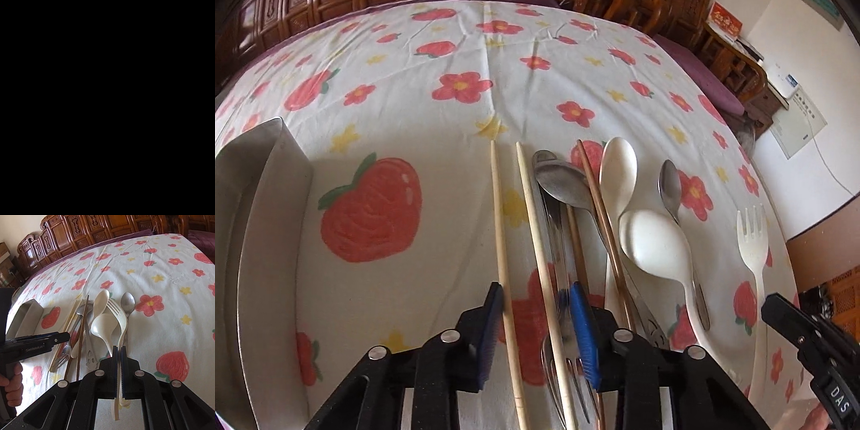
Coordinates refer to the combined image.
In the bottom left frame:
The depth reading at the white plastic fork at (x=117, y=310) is 0.209 m.
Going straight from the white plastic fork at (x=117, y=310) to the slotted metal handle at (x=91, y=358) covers 0.096 m.
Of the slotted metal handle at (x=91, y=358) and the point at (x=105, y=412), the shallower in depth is the point at (x=105, y=412).
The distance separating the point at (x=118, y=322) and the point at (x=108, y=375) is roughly 0.133 m.
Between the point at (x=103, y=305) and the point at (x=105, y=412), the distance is 0.193 m.
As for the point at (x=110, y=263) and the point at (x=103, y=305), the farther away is the point at (x=110, y=263).
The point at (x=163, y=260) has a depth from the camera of 0.283 m.
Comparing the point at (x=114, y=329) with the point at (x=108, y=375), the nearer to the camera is the point at (x=108, y=375).
